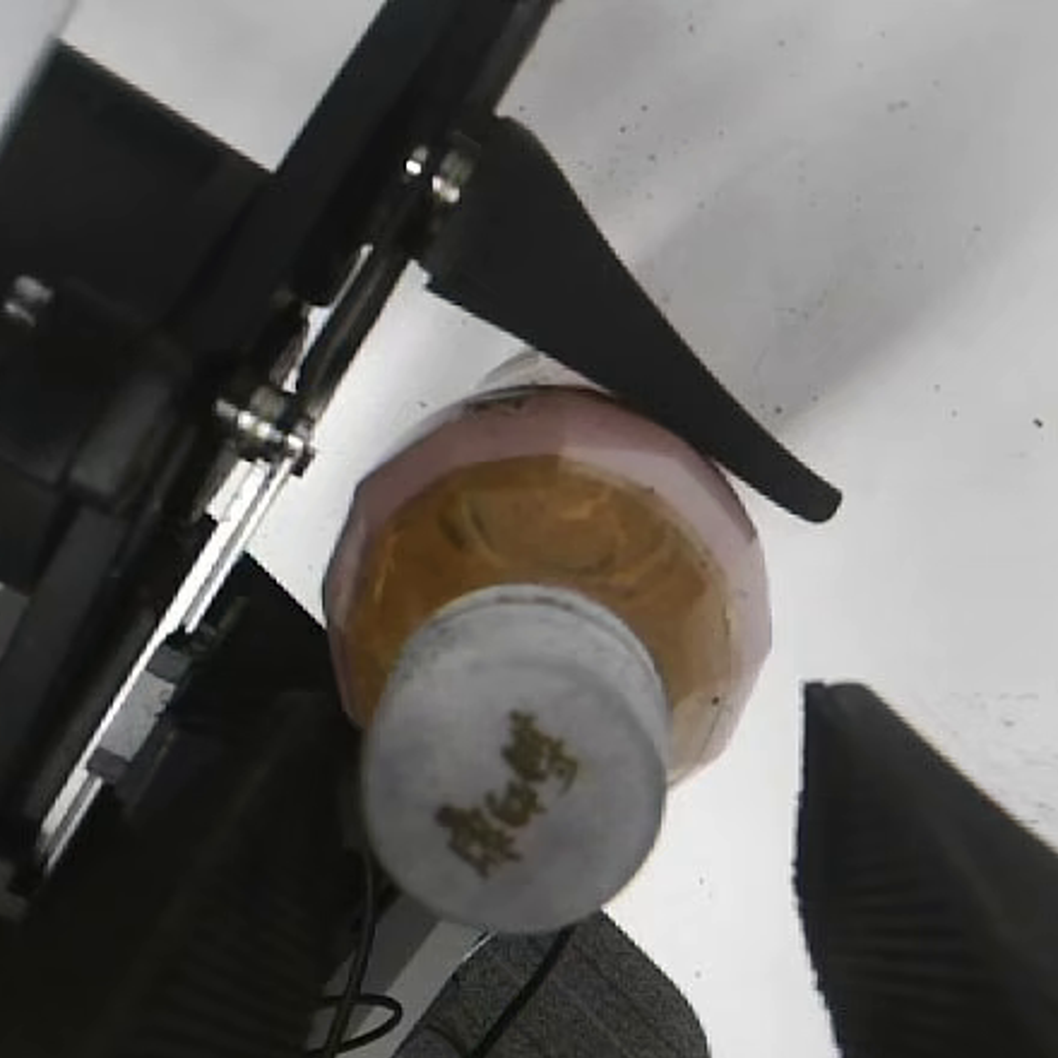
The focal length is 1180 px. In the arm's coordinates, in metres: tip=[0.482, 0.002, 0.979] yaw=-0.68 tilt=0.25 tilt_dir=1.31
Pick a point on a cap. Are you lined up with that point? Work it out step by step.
Cap: pixel (515, 758)
Where the gripper would land: (572, 779)
Gap right in the picture ~ -0.005 m
Gap up in the picture ~ 0.006 m
Picture right, in the arm's axes = (cos(yaw), sin(yaw)) = (cos(-0.68), sin(-0.68)) = (0.778, -0.629)
Picture up, in the arm's axes = (-sin(yaw), cos(yaw)) = (0.629, 0.778)
Move = gap right * picture right + gap up * picture up = -0.005 * (0.778, -0.629) + 0.006 * (0.629, 0.778) = (0.000, 0.008) m
Target = tip + move = (0.482, 0.002) + (0.000, 0.008) = (0.482, 0.010) m
Length of the move = sqrt(0.000**2 + 0.008**2) = 0.008 m
Lined up (within 0.02 m)? 0.008 < 0.02, so yes
